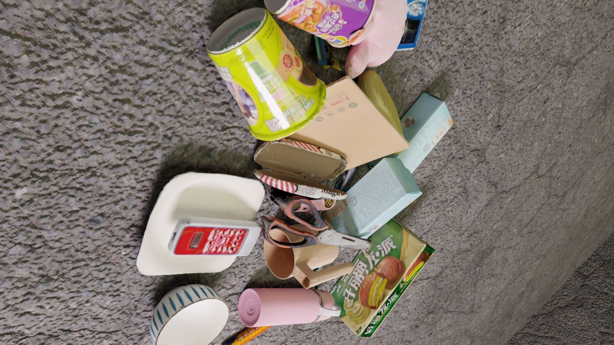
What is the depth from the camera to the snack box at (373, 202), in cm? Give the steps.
Opposite edges: (335, 229), (408, 170)
Actual size across the line of sight ≈ 16.2 cm
Apparent size = √((408 - 335)² + (229 - 170)²) = 94 px
Focal length ≈ 440 px
Distance = focal length × actual size / apparent size = 440 × 16.2 / 94 = 75.8 cm
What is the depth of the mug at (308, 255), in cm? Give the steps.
Opposite edges: (263, 243), (352, 270)
Actual size across the line of sight ≈ 15.6 cm
Apparent size = √((352 - 263)² + (270 - 243)²) = 93 px
Distance = focal length × actual size / apparent size = 440 × 15.6 / 93 = 73.8 cm
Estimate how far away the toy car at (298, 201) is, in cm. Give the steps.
Opposite edges: (269, 193), (334, 206)
Actual size across the line of sight ≈ 10.5 cm
Apparent size = √((334 - 269)² + (206 - 193)²) = 66 px
Distance = focal length × actual size / apparent size = 440 × 10.5 / 66 = 70.0 cm
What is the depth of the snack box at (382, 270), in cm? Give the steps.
Opposite edges: (412, 232), (344, 322)
Actual size across the line of sight ≈ 24.1 cm
Apparent size = √((412 - 344)² + (322 - 232)²) = 113 px
Distance = focal length × actual size / apparent size = 440 × 24.1 / 113 = 93.8 cm
